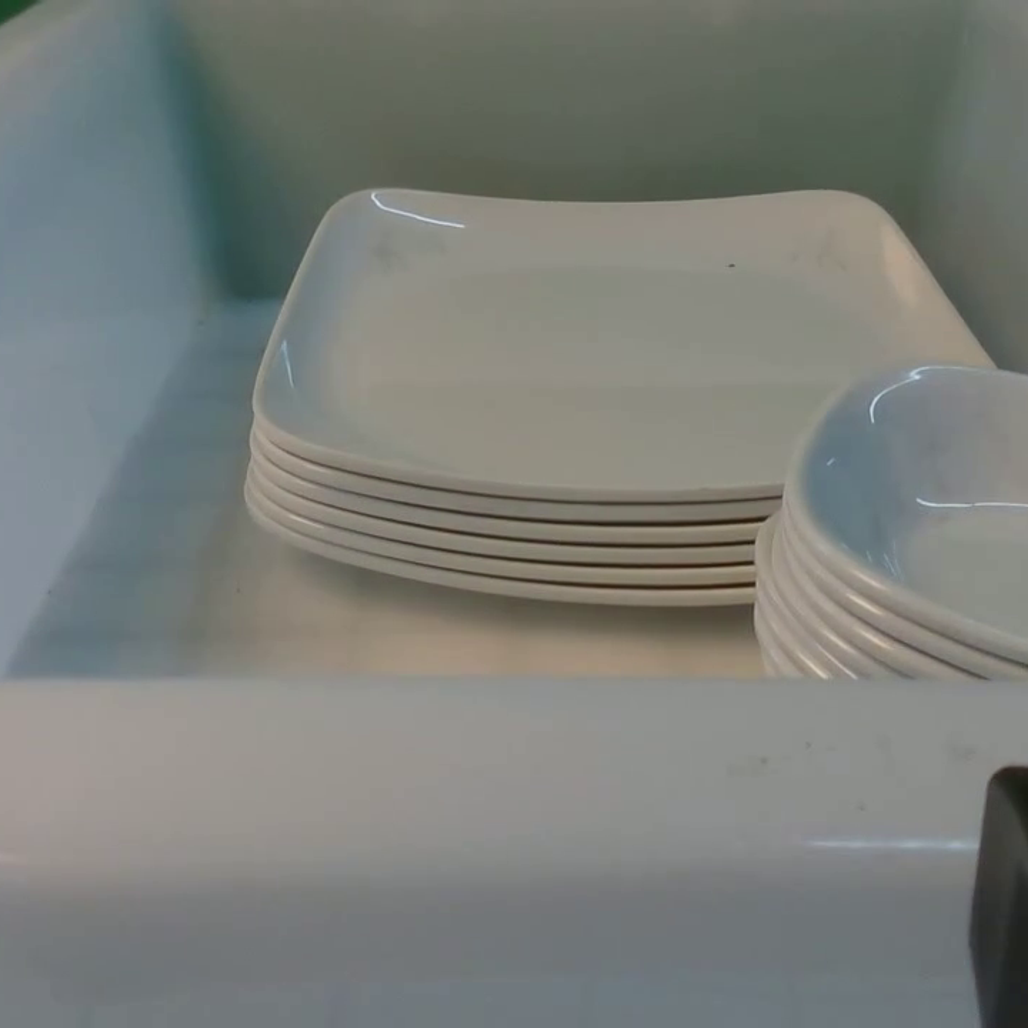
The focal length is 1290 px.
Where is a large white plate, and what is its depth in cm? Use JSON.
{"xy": [544, 351], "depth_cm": 46.5}
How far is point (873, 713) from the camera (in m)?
0.161
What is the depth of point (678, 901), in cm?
14.8
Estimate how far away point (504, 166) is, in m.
0.563
